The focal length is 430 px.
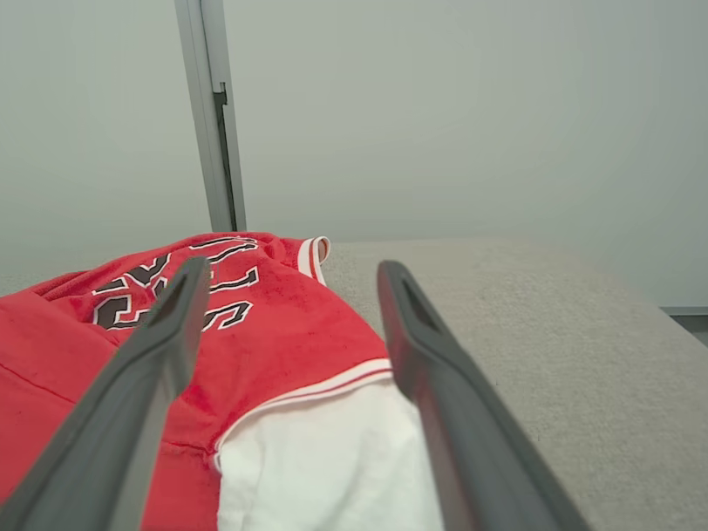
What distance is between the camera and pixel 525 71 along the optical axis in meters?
0.662

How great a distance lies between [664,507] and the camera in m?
0.228

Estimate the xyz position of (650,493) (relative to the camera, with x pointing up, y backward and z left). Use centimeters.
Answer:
(-11.6, -23.4, -15.0)

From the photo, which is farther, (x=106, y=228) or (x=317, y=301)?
(x=106, y=228)

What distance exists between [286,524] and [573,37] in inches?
28.77

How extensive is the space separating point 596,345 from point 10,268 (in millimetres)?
555

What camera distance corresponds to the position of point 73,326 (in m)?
0.263

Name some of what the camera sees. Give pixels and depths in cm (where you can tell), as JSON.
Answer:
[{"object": "garment", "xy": [91, 358]}, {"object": "sleeve", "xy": [317, 472], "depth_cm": 18.7}]

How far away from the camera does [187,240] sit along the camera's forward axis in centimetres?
37.8

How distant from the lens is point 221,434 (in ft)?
0.705

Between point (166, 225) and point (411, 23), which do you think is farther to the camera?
point (166, 225)

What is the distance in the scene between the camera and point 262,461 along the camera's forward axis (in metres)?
0.189

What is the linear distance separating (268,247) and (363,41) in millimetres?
429

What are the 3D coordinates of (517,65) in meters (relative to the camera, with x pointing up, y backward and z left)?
(0.300, -0.658, -0.244)

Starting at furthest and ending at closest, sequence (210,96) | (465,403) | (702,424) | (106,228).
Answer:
(106,228) → (210,96) → (702,424) → (465,403)

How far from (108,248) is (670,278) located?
1.059 m

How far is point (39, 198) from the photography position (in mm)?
680

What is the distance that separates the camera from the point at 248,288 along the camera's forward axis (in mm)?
302
